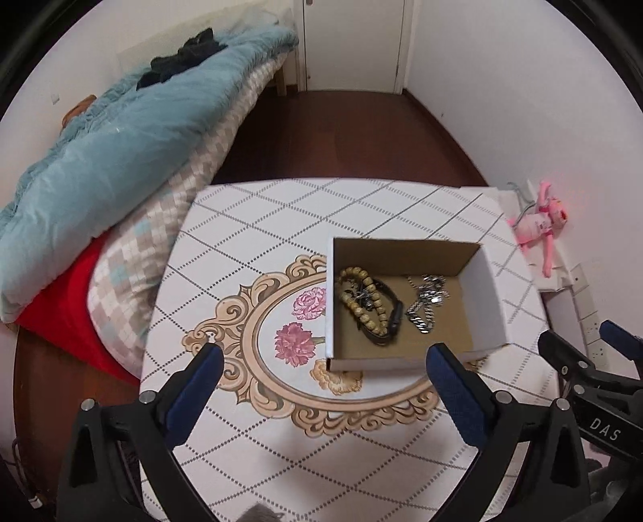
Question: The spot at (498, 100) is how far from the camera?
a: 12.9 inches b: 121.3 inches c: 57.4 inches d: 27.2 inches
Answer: d: 27.2 inches

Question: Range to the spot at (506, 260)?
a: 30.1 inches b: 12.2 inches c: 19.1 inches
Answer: b: 12.2 inches

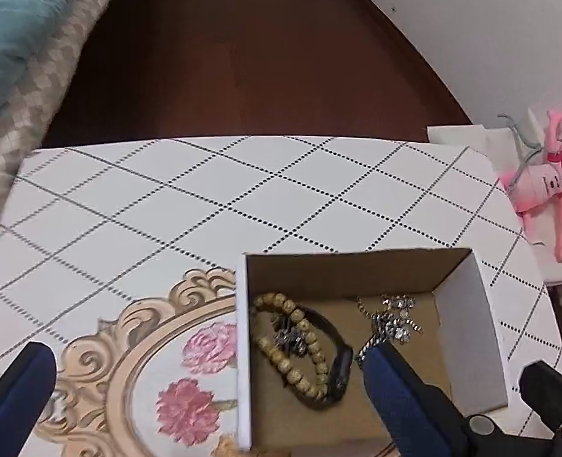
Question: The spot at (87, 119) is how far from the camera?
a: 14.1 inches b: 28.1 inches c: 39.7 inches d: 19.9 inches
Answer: c: 39.7 inches

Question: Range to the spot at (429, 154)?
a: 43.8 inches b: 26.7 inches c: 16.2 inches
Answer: c: 16.2 inches

